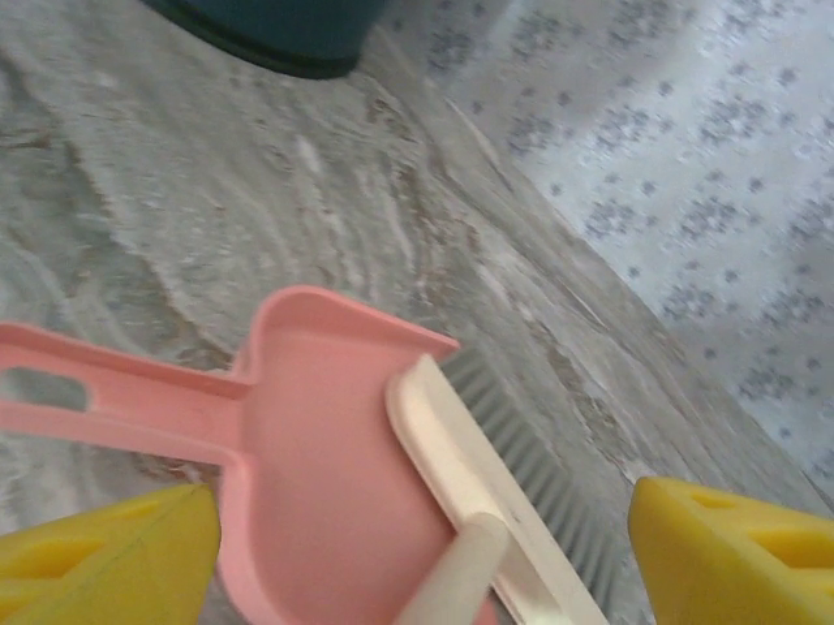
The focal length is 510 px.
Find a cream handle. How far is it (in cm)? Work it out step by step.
Location: (450, 595)
Edge pixels: (437, 564), (483, 597)
Size in pixels = √((483 - 437)² + (597 - 564)²) = 57 px
Real size ≈ 2.0 cm
Depth = focal length × real size / size in pixels = 510 × 2.0 / 57 = 17.9 cm
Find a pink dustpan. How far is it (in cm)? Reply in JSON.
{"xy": [334, 526], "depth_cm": 19.9}
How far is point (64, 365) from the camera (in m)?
0.141
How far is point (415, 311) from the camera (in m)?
0.302
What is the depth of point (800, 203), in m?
0.436
